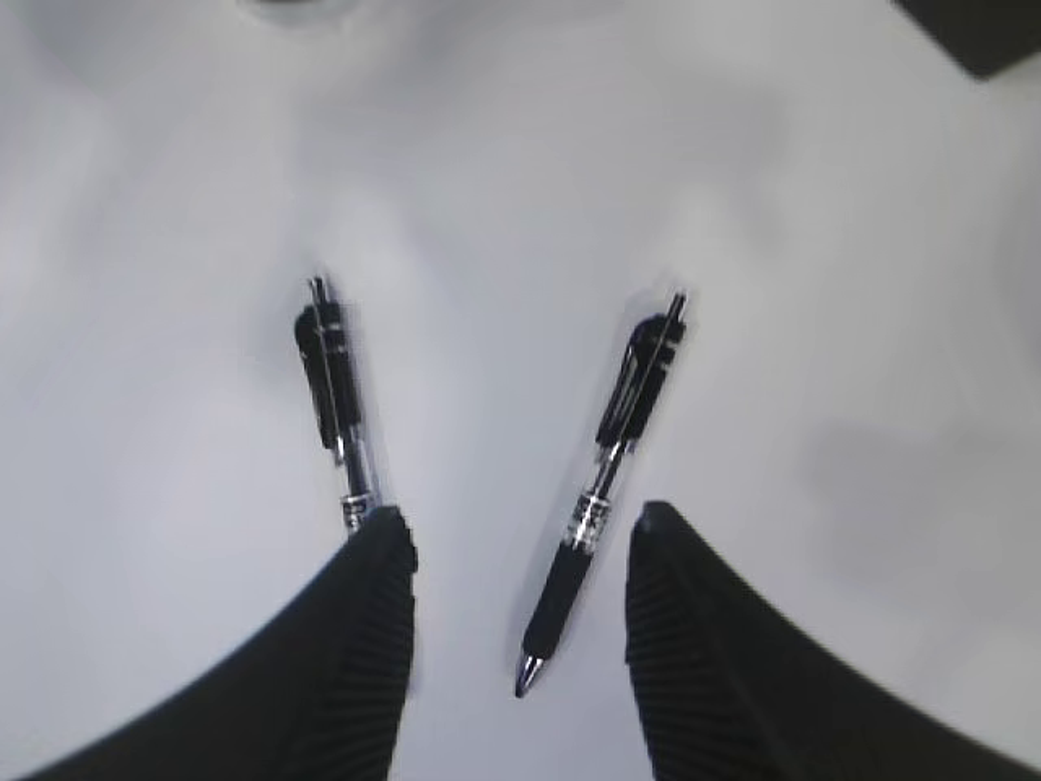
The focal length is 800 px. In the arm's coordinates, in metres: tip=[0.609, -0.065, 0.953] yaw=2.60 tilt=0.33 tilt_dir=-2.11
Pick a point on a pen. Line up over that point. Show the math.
Pen: at (322, 342)
Where the gripper would land: (508, 388)
Error right in the image ≈ -0.061 m
Error up in the image ≈ 0.017 m
Image right, in the arm's axes = (cos(yaw), sin(yaw)) = (cos(2.60), sin(2.60)) = (-0.857, 0.516)
Image up, in the arm's axes = (-sin(yaw), cos(yaw)) = (-0.516, -0.857)
Move = error right × image right + error up × image up = -0.061 × (-0.857, 0.516) + 0.017 × (-0.516, -0.857) = (0.044, -0.046) m
Target = tip + move = (0.609, -0.065) + (0.044, -0.046) = (0.653, -0.111) m
Length of the move = √(0.044² + (-0.046)²) = 0.064 m
Already lined up (within 0.02 m)? 0.064 ≥ 0.02, so no
